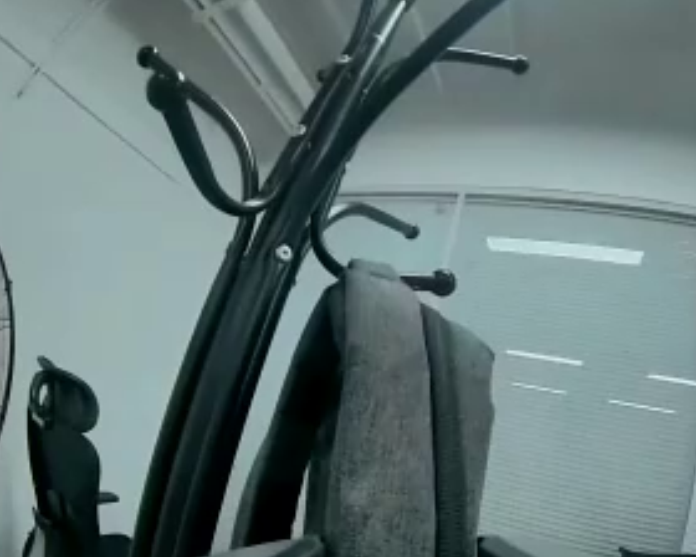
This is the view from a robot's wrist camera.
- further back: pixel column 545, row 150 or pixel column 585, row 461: pixel column 545, row 150
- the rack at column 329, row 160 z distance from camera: 26 cm
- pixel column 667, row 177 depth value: 130 cm
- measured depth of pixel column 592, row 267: 128 cm
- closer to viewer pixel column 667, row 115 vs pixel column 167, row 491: pixel column 167, row 491
